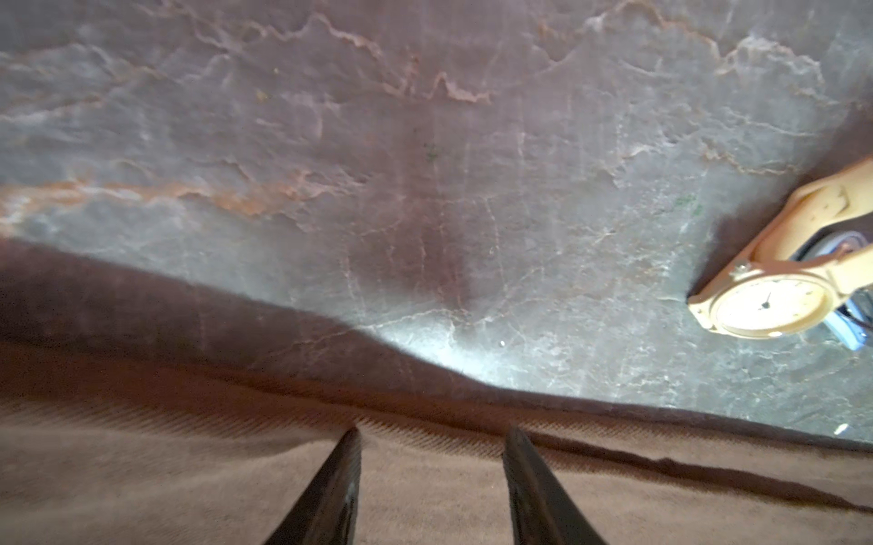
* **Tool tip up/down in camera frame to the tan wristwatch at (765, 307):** up
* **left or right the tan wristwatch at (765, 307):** right
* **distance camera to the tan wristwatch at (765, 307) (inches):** 4.2
